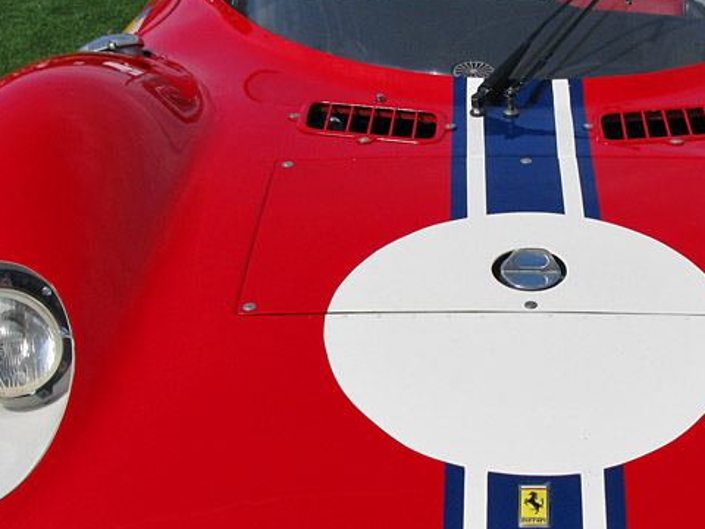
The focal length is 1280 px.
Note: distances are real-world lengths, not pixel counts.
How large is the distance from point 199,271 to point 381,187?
0.37 meters

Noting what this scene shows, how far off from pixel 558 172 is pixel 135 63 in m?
0.92

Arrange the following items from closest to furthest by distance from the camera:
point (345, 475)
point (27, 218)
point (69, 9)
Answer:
point (345, 475)
point (27, 218)
point (69, 9)

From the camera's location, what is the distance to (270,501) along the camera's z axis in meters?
1.80

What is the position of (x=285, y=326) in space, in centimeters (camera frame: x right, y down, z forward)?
(-10, 10, 205)

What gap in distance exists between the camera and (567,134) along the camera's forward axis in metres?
2.44

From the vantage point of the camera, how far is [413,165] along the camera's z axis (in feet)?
7.78

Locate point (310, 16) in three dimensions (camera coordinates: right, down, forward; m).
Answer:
(-0.09, -0.54, 2.83)

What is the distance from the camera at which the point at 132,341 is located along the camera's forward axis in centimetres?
207

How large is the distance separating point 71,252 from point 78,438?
349 mm

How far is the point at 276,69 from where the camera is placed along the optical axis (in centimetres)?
272

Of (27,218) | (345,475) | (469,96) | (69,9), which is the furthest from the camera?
(69,9)

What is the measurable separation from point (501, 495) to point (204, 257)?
2.34 ft

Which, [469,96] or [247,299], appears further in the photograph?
[469,96]

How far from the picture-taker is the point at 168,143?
2.44 metres

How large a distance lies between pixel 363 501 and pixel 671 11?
4.99 feet

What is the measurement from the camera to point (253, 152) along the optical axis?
2.45 meters

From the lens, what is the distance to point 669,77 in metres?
2.59

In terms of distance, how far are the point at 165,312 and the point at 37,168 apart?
0.36 metres

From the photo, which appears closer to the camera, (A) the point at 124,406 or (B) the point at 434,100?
(A) the point at 124,406

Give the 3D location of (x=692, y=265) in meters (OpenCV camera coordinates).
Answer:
(0.56, 0.00, 2.08)

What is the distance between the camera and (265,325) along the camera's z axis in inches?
81.0
